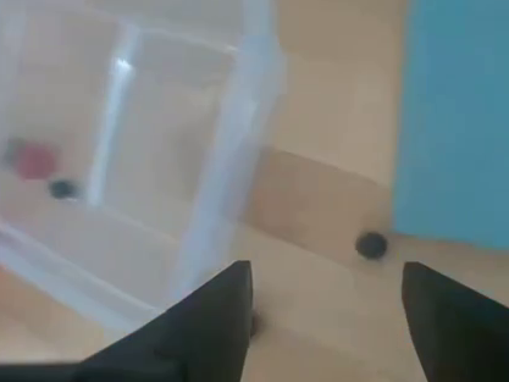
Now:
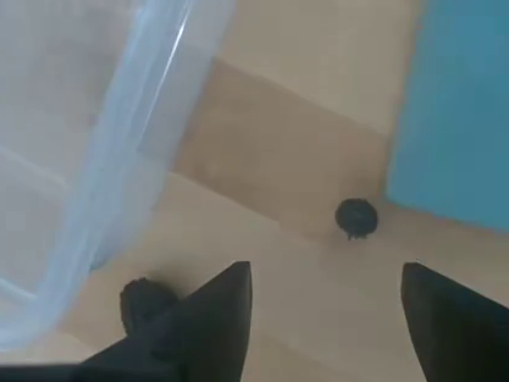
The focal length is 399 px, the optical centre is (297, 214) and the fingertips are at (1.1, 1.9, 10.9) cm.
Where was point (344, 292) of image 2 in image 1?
[368, 302]
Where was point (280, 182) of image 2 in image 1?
[314, 224]
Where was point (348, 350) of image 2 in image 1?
[378, 349]
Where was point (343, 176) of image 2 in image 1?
[359, 216]
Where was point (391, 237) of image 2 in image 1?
[398, 258]
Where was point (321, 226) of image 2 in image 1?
[346, 254]
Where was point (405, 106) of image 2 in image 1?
[398, 163]
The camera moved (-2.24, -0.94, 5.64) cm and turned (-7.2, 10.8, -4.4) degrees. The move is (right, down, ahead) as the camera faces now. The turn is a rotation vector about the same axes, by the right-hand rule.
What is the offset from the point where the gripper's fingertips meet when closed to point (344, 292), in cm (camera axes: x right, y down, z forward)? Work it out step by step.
Same point in image 1: (368, 302)
Lens distortion: small
Without the rotation = (368, 302) rotated by (7.2, -10.8, 4.4) degrees = (287, 252)
Disparity in x = 287 − 344 = -57 px
Pixels from centre = 287 − 297 = -10 px
Depth = (focal length × move right − pixels from centre × move ahead) ÷ disparity = (399 × (-2.24) − (-10) × 5.64) ÷ (-57) = (-893.76 − (-56.4)) ÷ (-57) = -837.36 ÷ (-57) = 14.7 cm
Right of the camera = (x − centre x) × depth ÷ focal length = (344 − 297) × 14.7 ÷ 399 = 1.7 cm
Down from the camera = (y − centre y) × depth ÷ focal length = (292 − 214) × 14.7 ÷ 399 = 2.9 cm
Offset = (right, down, depth) − fingertips = (1.7, 2.9, 14.7) − (1.1, 1.9, 10.9) = (0.6, 1.0, 3.8) cm
Between the fingers? no
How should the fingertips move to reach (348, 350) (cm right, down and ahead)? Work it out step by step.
Same point in image 1: (378, 349)
Lens distortion: small
Without the rotation = (378, 349) rotated by (7.2, -10.8, 4.4) degrees = (292, 296)
Disparity in x = 292 − 348 = -56 px
Pixels from centre = 292 − 297 = -5 px
Depth = (focal length × move right − pixels from centre × move ahead) ÷ disparity = (399 × (-2.24) − (-5) × 5.64) ÷ (-56) = (-893.76 − (-28.2)) ÷ (-56) = -865.56 ÷ (-56) = 15.5 cm
Right of the camera = (x − centre x) × depth ÷ focal length = (348 − 297) × 15.5 ÷ 399 = 2.0 cm
Down from the camera = (y − centre y) × depth ÷ focal length = (350 − 214) × 15.5 ÷ 399 = 5.3 cm
Offset = (right, down, depth) − fingertips = (2.0, 5.3, 15.5) − (1.1, 1.9, 10.9) = (0.9, 3.4, 4.6) cm
Between the fingers? no
